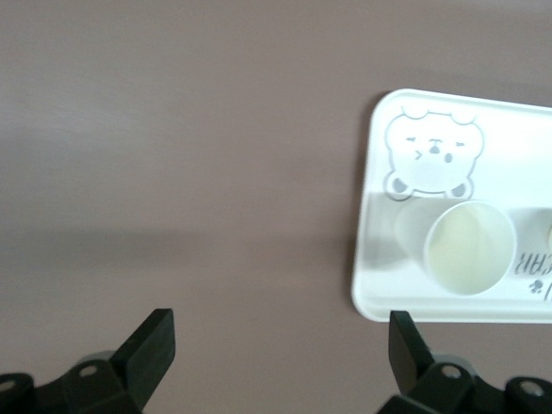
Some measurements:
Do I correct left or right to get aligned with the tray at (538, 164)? Right
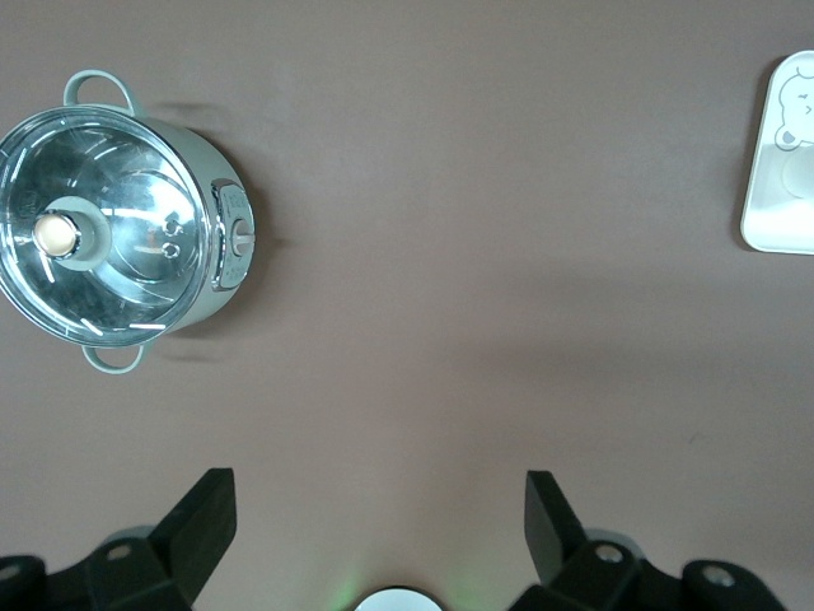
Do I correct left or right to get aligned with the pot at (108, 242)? Left
